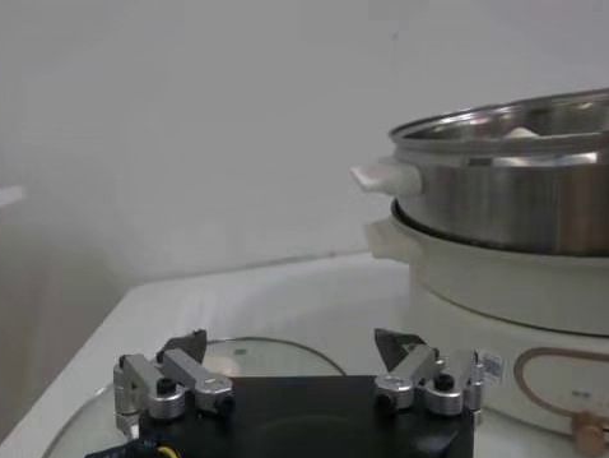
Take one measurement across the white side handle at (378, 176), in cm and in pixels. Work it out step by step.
True size ≈ 5.6 cm
Edges: (353, 176), (421, 176)
Size in the image = 421 - 353 = 68 px
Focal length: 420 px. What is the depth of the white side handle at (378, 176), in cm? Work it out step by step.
Depth = focal length * true size / size in the image = 420 * 5.6 / 68 = 34.6 cm
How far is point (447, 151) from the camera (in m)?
0.282
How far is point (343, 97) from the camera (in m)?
0.634
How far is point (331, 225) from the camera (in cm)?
70.0
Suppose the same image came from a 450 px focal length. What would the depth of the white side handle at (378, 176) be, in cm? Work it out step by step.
Depth = focal length * true size / size in the image = 450 * 5.6 / 68 = 37.1 cm
